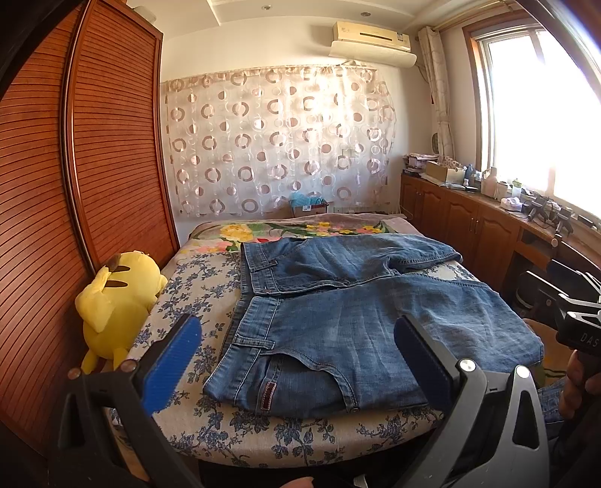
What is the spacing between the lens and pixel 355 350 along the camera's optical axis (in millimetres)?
269

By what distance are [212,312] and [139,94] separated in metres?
1.190

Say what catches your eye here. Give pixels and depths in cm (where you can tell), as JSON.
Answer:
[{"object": "yellow plush toy", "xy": [117, 300], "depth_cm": 50.7}, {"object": "bed", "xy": [301, 439], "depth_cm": 17.9}, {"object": "slatted wooden wardrobe", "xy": [75, 169]}]

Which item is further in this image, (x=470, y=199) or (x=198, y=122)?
(x=198, y=122)

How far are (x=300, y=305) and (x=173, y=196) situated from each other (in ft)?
7.327

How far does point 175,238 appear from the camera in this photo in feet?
4.336

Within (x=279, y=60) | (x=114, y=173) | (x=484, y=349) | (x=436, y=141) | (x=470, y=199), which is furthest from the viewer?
(x=436, y=141)

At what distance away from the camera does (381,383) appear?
0.698 ft

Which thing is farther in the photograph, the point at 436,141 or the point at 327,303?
the point at 436,141

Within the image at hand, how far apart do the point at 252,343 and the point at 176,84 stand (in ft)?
8.007

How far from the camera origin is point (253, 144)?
195.6cm

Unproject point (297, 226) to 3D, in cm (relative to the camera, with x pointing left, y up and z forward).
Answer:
(0.9, 14.8, 146.8)

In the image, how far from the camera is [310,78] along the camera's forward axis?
172.5 centimetres

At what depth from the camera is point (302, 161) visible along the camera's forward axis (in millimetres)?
2085

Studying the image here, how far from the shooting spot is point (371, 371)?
9.07 inches

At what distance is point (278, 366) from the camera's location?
0.850ft

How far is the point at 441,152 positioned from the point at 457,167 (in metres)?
0.351

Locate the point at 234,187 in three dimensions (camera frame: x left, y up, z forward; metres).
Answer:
(0.625, 0.600, 2.110)
